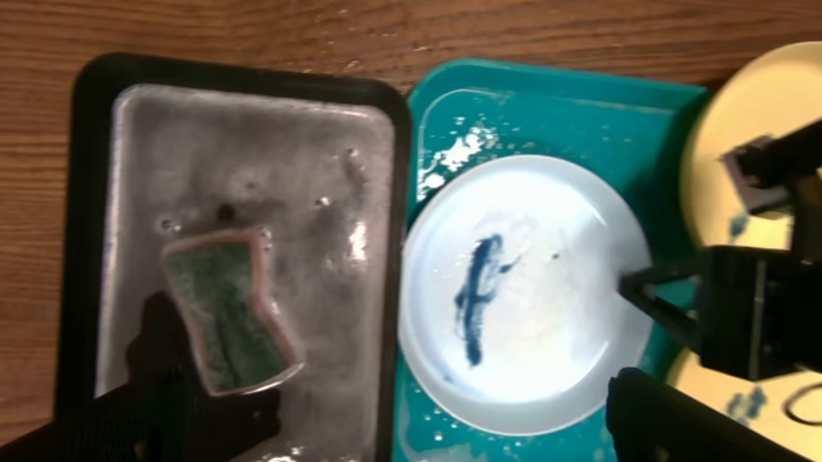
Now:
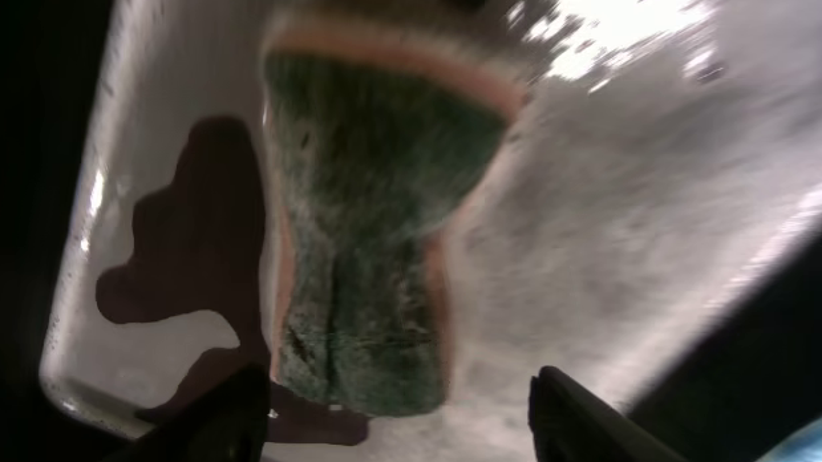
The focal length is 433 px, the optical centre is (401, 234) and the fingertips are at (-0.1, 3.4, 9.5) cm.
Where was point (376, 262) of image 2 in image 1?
[228, 313]
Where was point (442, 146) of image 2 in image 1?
[230, 260]
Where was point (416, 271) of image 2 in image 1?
[251, 313]
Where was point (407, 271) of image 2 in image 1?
[246, 314]
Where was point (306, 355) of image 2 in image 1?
[219, 370]
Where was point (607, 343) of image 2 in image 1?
[354, 313]
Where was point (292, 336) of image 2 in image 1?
[212, 366]
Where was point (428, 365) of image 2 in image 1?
[272, 349]
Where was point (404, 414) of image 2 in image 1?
[271, 378]
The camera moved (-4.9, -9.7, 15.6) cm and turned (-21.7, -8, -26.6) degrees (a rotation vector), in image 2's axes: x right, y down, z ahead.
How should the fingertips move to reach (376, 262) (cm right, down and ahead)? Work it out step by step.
Same point in image 1: (228, 313)
Lens distortion: small
With the camera's turn undone = (228, 313) rotated by (21.7, 8, 26.6) degrees = (310, 81)
Disparity in y = 81 − 262 = -181 px
Pixels from centre = 81 − 234 = -153 px
Depth = (focal length × move down − pixels from centre × move ahead) ÷ disparity = (433 × (-9.7) − (-153) × 15.6) ÷ (-181) = (-4200.1 − (-2386.8)) ÷ (-181) = -1813.3 ÷ (-181) = 10.0 cm
Right of the camera = (x − centre x) × depth ÷ focal length = (376 − 401) × 10.0 ÷ 433 = -0.6 cm
Down from the camera = (y − centre y) × depth ÷ focal length = (262 − 234) × 10.0 ÷ 433 = 0.6 cm
Offset = (right, down, depth) − fingertips = (-0.6, 0.6, 10.0) − (-0.1, 3.4, 9.5) = (-0.5, -2.8, 0.5) cm
Between the fingers? no
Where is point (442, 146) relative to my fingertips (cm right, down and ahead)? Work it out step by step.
Same point in image 1: (230, 260)
Lens distortion: small
With the camera's turn undone = (230, 260) rotated by (21.7, 8, 26.6) degrees = (330, 29)
Disparity in y = 29 − 146 = -117 px
Pixels from centre = 29 − 234 = -205 px
Depth = (focal length × move down − pixels from centre × move ahead) ÷ disparity = (433 × (-9.7) − (-205) × 15.6) ÷ (-117) = (-4200.1 − (-3198)) ÷ (-117) = -1002.1 ÷ (-117) = 8.6 cm
Right of the camera = (x − centre x) × depth ÷ focal length = (442 − 401) × 8.6 ÷ 433 = 0.8 cm
Down from the camera = (y − centre y) × depth ÷ focal length = (146 − 234) × 8.6 ÷ 433 = -1.7 cm
Offset = (right, down, depth) − fingertips = (0.8, -1.7, 8.6) − (-0.1, 3.4, 9.5) = (0.9, -5.1, -0.9) cm
Between the fingers? no
